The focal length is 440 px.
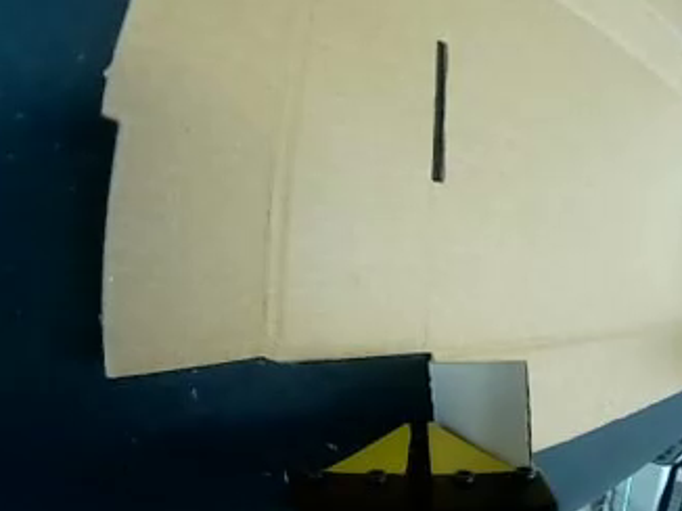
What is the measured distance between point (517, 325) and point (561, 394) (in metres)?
0.038

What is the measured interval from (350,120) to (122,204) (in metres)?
0.059

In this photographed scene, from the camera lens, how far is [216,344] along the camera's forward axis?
9.5 centimetres

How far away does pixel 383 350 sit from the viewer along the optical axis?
0.372 ft

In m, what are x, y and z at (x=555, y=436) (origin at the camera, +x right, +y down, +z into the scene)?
(0.078, 0.068, 0.140)

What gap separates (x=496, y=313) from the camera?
130mm

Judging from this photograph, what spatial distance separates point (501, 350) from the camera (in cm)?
13.0

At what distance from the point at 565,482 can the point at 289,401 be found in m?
0.129

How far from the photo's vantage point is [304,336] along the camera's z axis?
0.104 meters

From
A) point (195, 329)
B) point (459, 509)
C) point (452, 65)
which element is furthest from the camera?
point (452, 65)

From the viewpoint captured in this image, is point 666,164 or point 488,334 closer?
point 488,334

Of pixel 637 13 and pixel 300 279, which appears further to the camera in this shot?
pixel 637 13

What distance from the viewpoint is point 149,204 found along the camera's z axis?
0.292 feet

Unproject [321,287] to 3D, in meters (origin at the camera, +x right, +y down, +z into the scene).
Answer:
(-0.005, 0.008, 0.106)

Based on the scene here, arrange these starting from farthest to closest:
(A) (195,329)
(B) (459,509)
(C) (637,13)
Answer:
(C) (637,13), (A) (195,329), (B) (459,509)

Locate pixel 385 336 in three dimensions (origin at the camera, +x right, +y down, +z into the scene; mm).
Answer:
(12, 21, 114)

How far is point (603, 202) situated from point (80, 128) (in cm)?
17.9

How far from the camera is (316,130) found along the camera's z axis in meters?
0.105

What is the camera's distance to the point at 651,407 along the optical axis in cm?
17.9

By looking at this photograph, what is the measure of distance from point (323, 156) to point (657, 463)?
1624mm

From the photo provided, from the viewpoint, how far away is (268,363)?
3.99 inches

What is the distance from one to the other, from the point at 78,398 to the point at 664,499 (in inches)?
67.78

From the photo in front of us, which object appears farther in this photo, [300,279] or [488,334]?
[488,334]
